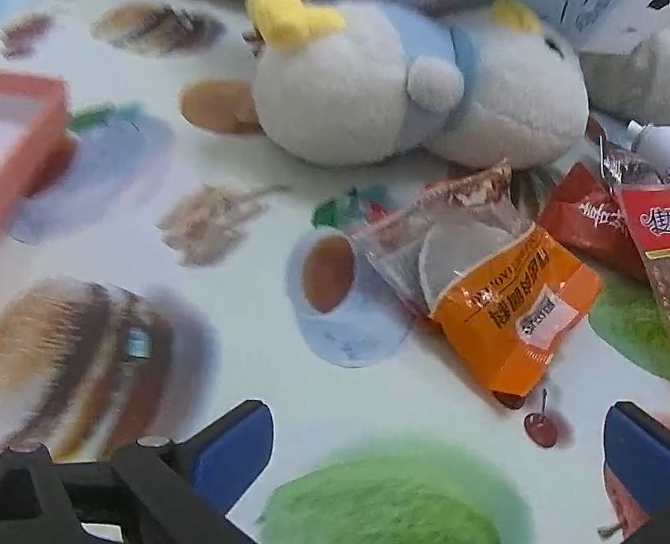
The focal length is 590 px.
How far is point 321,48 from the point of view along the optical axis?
28.9cm

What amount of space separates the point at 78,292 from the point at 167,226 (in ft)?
0.198

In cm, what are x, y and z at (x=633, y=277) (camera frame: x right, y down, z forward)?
(19.1, 0.4, 34.6)

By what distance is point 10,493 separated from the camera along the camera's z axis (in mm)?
82

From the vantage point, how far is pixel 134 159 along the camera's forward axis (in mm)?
318

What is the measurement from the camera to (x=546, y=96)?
1.056 feet

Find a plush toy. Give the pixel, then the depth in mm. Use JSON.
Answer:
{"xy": [410, 94], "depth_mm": 295}

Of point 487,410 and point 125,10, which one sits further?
point 125,10

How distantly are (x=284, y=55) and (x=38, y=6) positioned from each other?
286mm

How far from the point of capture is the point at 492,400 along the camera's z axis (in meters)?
0.262

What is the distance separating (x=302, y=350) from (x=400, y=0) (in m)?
0.224

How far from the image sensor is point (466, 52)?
0.325m

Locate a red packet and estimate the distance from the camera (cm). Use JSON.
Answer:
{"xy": [587, 222], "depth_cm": 34.7}

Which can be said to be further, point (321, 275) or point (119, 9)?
point (119, 9)

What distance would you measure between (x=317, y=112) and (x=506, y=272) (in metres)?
0.126

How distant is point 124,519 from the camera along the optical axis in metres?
0.090

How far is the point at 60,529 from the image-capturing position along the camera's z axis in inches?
2.68

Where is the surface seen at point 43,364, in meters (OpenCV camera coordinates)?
(-0.121, 0.037, 0.219)

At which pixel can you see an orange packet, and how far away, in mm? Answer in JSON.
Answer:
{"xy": [517, 308], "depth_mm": 270}

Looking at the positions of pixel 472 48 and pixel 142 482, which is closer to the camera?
pixel 142 482
